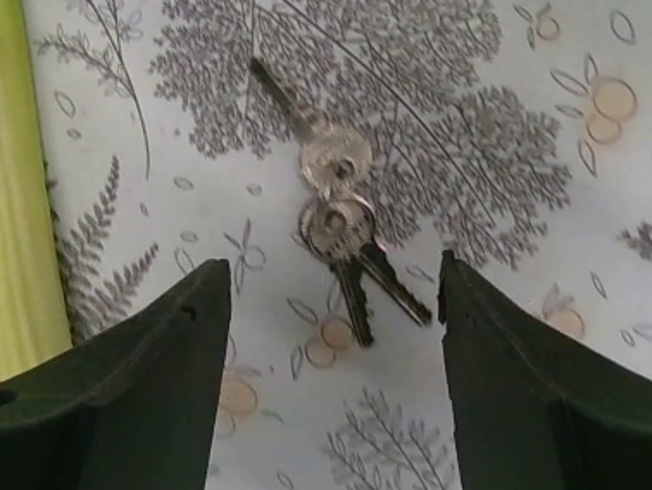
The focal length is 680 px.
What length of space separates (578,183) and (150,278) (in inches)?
4.83

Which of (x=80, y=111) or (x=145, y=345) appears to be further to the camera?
(x=80, y=111)

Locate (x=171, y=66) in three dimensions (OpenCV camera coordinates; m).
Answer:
(-0.044, -0.051, 0.190)

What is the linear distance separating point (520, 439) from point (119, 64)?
0.157 metres

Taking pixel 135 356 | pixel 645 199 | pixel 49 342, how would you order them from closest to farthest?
pixel 135 356
pixel 645 199
pixel 49 342

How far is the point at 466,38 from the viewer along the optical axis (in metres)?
0.171

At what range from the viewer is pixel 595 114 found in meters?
0.167

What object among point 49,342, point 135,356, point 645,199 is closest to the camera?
point 135,356

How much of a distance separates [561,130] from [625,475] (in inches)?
5.17

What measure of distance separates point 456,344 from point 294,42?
3.79 inches

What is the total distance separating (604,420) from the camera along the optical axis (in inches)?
2.61

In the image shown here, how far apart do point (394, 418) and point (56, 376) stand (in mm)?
123

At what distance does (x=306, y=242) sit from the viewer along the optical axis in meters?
0.189

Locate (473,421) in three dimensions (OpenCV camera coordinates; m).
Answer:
(0.024, 0.029, 0.114)

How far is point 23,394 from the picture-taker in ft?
0.259

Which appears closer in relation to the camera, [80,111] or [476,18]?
[476,18]

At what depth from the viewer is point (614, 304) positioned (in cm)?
17.4

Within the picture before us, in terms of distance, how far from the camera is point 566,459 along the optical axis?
0.218 ft

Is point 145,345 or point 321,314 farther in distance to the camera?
point 321,314

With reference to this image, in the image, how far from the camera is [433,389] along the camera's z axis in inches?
7.43

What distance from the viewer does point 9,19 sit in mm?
187

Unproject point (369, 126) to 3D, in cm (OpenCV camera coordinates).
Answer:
(1.2, -3.2, 18.0)
